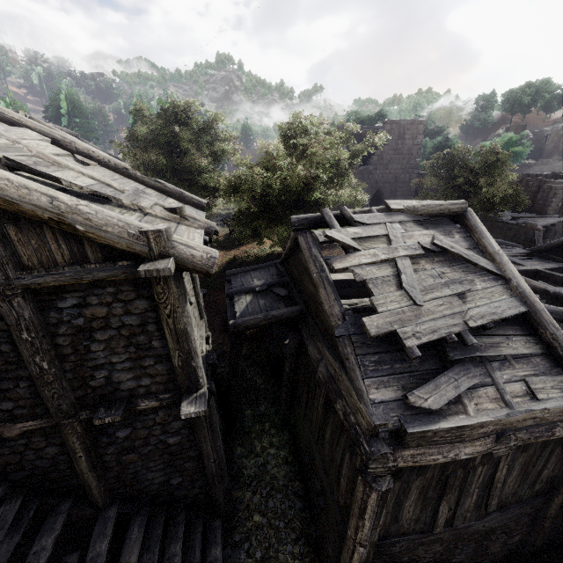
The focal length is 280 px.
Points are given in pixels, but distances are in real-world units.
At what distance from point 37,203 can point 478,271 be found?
907 centimetres

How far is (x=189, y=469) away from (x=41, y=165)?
753 cm

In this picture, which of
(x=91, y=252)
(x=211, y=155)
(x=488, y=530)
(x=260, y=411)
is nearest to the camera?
(x=91, y=252)

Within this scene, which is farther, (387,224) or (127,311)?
(387,224)

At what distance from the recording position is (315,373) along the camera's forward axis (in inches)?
299

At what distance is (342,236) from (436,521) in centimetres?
622

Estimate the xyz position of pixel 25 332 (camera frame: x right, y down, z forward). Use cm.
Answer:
(-431, 87, 475)

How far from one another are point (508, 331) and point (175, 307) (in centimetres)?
721

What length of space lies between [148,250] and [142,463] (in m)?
5.07

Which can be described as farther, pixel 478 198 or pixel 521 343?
pixel 478 198

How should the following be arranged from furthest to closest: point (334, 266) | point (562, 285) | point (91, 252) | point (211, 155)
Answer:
point (211, 155) > point (562, 285) > point (334, 266) > point (91, 252)

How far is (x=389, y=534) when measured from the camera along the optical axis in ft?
18.9

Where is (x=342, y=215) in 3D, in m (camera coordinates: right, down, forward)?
(1.68, -1.80, 7.75)

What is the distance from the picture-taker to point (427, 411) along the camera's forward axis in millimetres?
5172

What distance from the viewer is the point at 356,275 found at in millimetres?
6031

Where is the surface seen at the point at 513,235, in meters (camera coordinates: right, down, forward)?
(16.35, -3.26, 19.86)

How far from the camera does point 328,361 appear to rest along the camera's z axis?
6664 millimetres

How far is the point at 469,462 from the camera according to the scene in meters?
5.45

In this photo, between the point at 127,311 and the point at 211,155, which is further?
the point at 211,155

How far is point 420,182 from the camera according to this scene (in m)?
21.5

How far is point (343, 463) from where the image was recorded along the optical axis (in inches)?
229

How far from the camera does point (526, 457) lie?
581 cm

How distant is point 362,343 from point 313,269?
2.17 m
